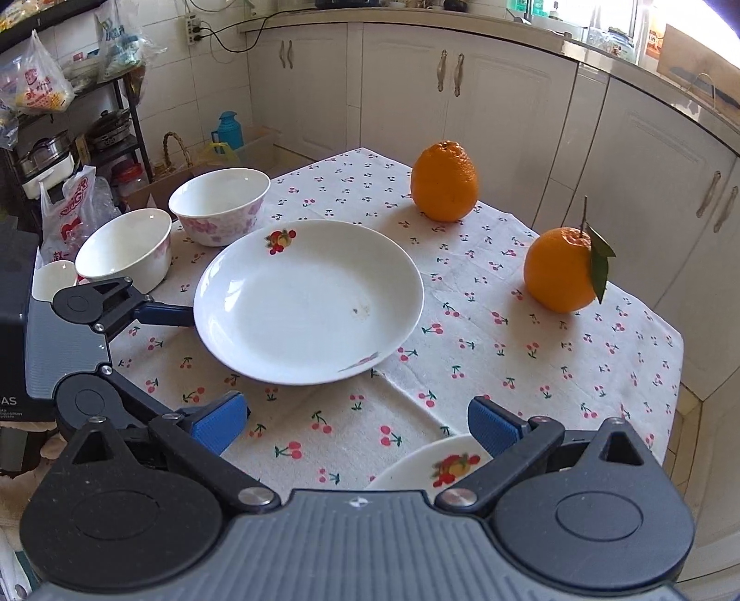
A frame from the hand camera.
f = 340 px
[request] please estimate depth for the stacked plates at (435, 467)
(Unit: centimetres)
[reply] 17.5 centimetres
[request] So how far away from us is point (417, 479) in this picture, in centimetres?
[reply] 17.3 centimetres
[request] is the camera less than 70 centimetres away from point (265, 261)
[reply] yes
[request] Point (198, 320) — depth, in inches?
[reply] 9.4 inches
